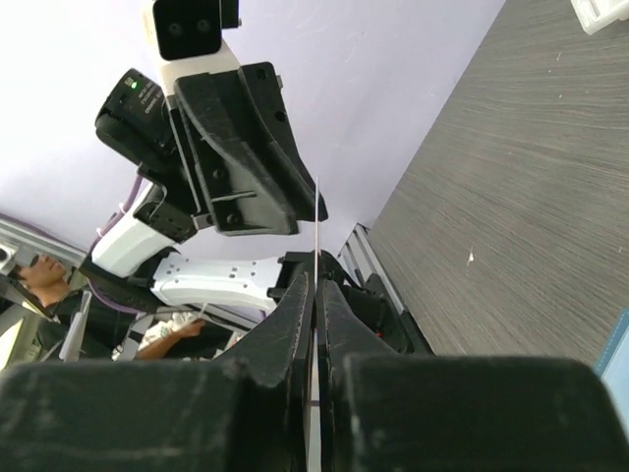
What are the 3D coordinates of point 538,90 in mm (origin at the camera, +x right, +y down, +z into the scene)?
(252, -163, 471)

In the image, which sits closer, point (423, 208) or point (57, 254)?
point (423, 208)

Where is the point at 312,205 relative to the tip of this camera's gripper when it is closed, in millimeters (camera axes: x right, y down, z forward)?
(-1, -34, 79)

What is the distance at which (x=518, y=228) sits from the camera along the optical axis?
0.400 meters

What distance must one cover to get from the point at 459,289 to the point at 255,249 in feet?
1.553

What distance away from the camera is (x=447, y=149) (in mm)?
624

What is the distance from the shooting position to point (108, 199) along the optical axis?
2.558 ft

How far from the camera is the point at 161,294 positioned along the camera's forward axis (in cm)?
58.5

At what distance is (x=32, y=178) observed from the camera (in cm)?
75.6

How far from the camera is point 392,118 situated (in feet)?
2.519

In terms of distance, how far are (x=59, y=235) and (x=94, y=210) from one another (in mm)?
85

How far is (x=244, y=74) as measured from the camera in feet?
0.872

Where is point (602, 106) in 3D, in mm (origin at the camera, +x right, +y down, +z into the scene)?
(254, -114, 367)

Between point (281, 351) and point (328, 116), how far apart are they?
71.9 centimetres

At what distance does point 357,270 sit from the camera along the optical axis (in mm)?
735

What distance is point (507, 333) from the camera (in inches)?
13.89

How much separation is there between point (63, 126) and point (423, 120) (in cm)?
62.9

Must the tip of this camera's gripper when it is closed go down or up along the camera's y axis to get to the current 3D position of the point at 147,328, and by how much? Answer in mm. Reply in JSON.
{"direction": "down", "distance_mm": 166}

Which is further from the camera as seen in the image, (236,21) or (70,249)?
(70,249)

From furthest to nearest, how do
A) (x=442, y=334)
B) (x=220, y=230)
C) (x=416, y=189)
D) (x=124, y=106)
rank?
1. (x=416, y=189)
2. (x=442, y=334)
3. (x=124, y=106)
4. (x=220, y=230)

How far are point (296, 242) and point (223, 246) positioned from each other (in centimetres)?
14.1

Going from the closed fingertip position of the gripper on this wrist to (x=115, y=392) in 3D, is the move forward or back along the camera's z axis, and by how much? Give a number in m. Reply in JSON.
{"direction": "back", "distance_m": 0.117}

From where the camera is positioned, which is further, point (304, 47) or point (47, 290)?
point (47, 290)

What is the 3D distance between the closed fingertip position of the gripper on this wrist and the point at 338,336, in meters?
0.060

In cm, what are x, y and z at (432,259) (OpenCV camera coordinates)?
(14.7, 2.9, 52.3)

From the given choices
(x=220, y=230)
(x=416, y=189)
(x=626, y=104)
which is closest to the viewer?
(x=220, y=230)

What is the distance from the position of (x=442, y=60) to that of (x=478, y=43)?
6.6 centimetres
